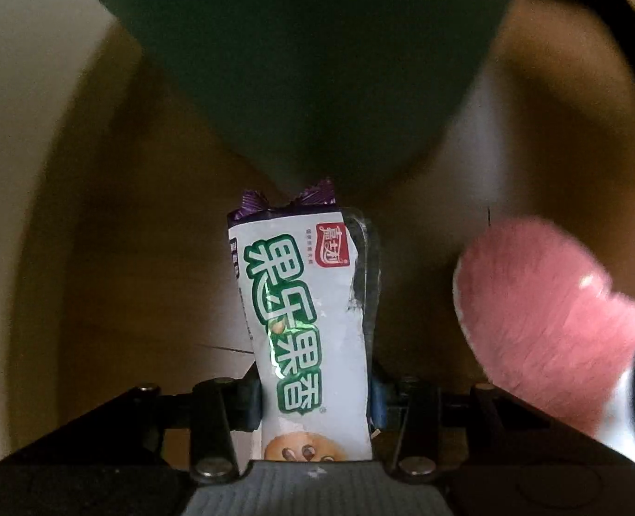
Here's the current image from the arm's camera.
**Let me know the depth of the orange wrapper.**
The camera can't see the orange wrapper from here.

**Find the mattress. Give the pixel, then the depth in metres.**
I can't see the mattress here.

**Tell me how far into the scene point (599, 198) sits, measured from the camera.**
About 0.242 m from the camera.

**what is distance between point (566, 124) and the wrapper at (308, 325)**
About 0.332 m, straight-line.

